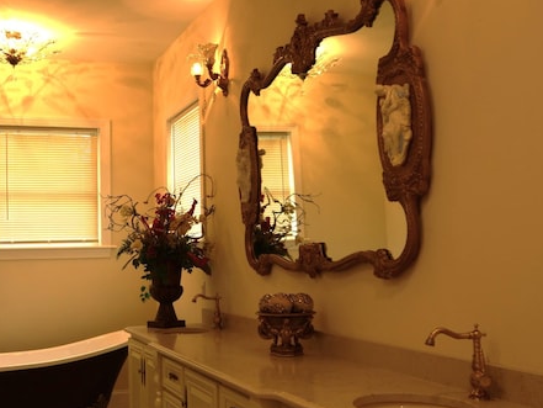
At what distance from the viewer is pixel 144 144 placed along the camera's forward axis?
6246 mm

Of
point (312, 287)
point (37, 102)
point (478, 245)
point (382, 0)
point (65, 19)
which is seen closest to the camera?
point (478, 245)

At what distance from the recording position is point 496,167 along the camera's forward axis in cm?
228

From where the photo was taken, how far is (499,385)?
7.32 feet

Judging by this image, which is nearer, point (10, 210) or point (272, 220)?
point (272, 220)

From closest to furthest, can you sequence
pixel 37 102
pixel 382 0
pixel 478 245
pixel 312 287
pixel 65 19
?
pixel 478 245, pixel 382 0, pixel 312 287, pixel 65 19, pixel 37 102

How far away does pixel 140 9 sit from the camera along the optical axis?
4889 millimetres

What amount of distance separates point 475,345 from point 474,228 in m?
0.37

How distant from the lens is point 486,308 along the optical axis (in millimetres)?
2312

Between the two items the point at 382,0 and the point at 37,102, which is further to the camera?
the point at 37,102

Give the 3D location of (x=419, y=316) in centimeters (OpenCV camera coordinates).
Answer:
(51, 39, 264)

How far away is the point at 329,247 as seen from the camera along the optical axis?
10.5ft

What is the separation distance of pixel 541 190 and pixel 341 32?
125 centimetres

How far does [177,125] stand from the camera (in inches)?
221

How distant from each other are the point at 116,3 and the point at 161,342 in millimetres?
2224

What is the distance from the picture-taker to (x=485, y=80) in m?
2.33

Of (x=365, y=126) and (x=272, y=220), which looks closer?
(x=365, y=126)

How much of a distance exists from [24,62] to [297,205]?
10.3 ft

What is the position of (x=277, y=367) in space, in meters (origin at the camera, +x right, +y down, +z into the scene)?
(0.02, 0.63, 2.87)

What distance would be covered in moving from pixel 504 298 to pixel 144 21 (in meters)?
3.63

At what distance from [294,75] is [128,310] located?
3261 mm

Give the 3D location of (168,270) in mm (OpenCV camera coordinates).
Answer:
(-637, 409, 4566)

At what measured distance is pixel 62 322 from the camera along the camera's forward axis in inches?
231
